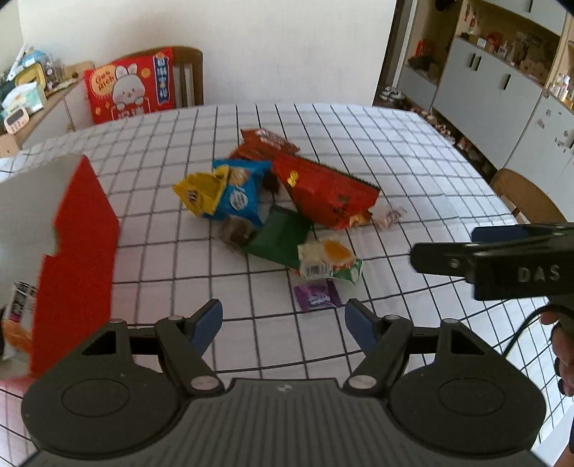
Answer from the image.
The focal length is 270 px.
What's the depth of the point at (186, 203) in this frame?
~27.8 centimeters.

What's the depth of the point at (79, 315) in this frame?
~16.2 centimeters.

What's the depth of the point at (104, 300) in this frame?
~21.2 centimeters.

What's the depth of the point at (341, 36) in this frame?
~87.7 centimeters.

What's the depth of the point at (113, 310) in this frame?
~22.1 centimeters.

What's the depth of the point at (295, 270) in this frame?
~26.5 centimeters.

